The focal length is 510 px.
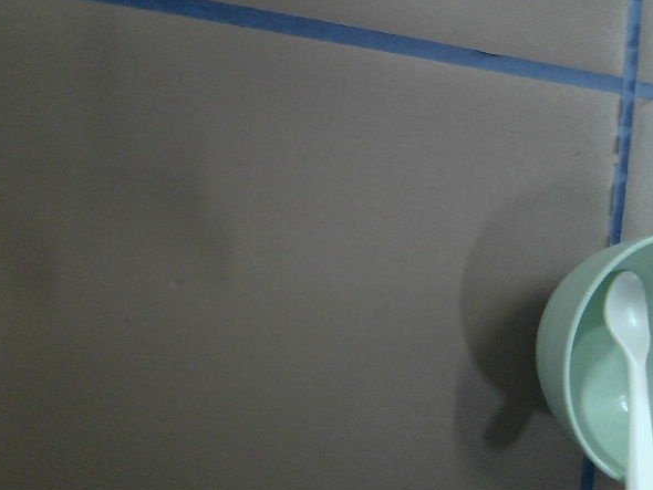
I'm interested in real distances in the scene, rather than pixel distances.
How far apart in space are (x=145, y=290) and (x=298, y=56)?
0.460 ft

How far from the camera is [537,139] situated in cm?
30.0

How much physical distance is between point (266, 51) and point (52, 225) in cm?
13.3

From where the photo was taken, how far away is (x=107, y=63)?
243 millimetres

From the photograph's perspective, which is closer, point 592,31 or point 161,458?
point 161,458

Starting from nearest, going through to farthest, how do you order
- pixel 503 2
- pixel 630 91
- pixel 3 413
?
pixel 3 413
pixel 503 2
pixel 630 91

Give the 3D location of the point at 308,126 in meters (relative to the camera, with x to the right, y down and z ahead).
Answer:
(-0.009, -0.061, 0.267)

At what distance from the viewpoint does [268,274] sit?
10.47 inches

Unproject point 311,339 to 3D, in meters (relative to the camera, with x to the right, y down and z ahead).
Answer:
(-0.008, 0.050, 0.273)

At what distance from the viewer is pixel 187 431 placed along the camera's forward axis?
0.26 metres

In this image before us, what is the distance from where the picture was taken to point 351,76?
0.27m

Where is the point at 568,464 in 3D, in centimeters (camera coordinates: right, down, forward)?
(14.9, 13.5, 31.6)

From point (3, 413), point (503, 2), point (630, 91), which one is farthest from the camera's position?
point (630, 91)

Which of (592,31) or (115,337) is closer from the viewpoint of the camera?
(115,337)

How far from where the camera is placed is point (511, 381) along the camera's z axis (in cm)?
30.4

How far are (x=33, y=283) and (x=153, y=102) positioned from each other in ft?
0.34

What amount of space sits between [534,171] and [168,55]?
209 millimetres

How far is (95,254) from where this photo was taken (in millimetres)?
246

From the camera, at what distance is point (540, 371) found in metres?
0.28

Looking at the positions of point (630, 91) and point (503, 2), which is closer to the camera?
point (503, 2)

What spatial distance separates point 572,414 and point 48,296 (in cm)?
25.8

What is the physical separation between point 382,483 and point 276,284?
0.421ft

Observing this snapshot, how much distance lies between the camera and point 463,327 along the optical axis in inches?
11.59
